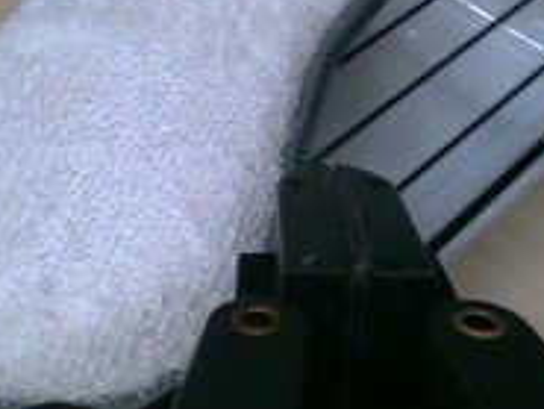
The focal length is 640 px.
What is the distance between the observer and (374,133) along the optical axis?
0.185 metres

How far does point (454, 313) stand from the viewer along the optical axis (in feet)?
0.234

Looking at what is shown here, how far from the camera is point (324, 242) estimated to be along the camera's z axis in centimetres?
8.1

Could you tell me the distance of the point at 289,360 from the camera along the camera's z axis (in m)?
0.064

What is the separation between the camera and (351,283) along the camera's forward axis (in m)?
0.075

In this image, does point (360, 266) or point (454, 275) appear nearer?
point (360, 266)

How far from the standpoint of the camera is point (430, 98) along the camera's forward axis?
0.187m

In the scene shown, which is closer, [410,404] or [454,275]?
[410,404]

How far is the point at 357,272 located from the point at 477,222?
0.104m

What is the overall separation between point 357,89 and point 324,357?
0.129 m

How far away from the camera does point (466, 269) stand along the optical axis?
0.170m

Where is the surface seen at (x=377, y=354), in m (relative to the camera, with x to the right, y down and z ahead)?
(0.012, 0.017, 0.076)

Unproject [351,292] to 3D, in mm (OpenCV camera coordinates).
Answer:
(9, 10, 75)

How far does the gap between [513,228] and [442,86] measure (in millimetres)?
46

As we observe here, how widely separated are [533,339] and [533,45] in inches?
5.61

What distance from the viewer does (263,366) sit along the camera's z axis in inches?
2.48
